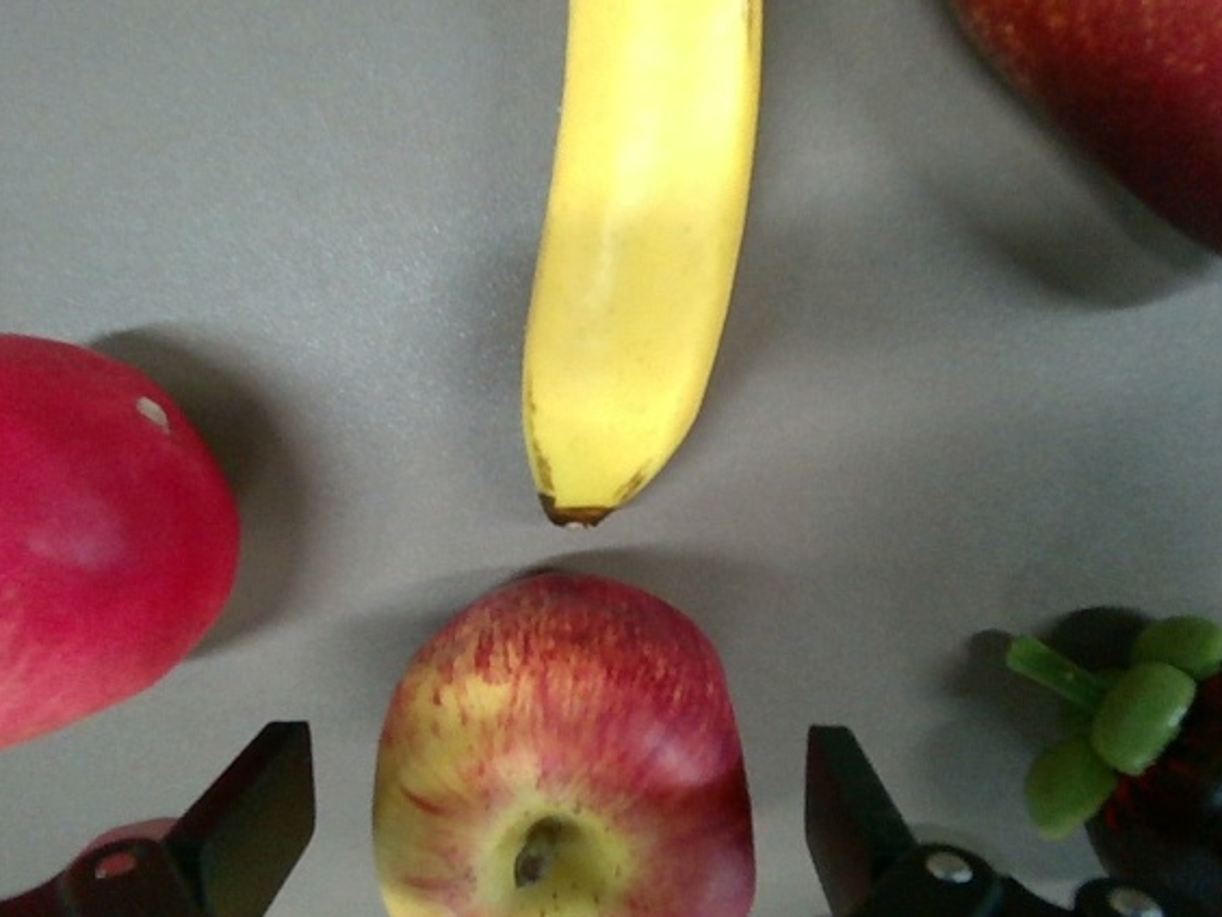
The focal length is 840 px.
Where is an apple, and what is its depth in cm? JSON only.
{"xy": [562, 783], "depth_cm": 13.4}
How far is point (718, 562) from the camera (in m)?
0.189
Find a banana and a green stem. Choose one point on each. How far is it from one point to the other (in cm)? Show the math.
Banana: pixel (635, 230), depth ≈ 14.3 cm
Green stem: pixel (1142, 718), depth ≈ 15.4 cm
Difference in the image plane ≈ 12.8 cm
Depth difference = 15.4 - 14.3 = 1.1 cm
Total distance = sqrt(difference in the image plane^2 + depth difference^2) = sqrt(12.8^2 + 1.1^2) = 12.8 cm
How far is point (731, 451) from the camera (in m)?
0.184
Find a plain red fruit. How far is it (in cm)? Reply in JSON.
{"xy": [44, 543], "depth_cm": 12.9}
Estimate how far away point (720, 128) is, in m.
0.140
